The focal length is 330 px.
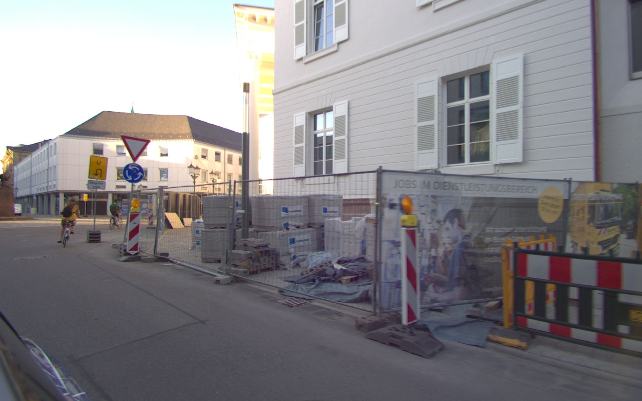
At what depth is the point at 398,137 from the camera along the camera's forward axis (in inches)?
431

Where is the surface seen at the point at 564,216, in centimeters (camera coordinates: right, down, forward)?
(396, 27, 530)

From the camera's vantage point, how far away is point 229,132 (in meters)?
69.3

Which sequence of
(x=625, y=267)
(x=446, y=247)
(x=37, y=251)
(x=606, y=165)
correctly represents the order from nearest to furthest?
(x=625, y=267)
(x=446, y=247)
(x=606, y=165)
(x=37, y=251)

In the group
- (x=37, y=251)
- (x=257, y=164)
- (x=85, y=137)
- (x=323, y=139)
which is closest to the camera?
(x=37, y=251)

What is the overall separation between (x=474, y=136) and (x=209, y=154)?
51.7 m

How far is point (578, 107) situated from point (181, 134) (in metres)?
55.8

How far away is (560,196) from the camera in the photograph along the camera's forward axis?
5.24 metres

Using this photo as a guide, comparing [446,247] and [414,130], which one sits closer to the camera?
[446,247]

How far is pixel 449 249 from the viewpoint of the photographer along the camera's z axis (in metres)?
4.52

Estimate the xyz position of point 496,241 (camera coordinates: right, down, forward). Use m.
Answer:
(2.59, 0.58, 4.80)

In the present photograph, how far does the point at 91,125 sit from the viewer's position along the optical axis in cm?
5375

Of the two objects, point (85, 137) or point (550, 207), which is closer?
point (550, 207)

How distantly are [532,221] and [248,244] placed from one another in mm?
5424

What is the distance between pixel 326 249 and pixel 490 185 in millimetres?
5101

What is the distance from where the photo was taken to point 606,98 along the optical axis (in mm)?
7803

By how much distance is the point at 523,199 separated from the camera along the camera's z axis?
496 centimetres

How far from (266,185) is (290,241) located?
36745 mm

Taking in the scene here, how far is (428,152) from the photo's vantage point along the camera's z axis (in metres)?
10.1

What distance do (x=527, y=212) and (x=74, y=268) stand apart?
29.5 feet

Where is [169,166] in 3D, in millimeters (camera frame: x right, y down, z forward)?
(-23306, -5004, 53008)

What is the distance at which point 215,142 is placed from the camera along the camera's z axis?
194 feet

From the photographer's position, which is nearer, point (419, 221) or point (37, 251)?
point (419, 221)
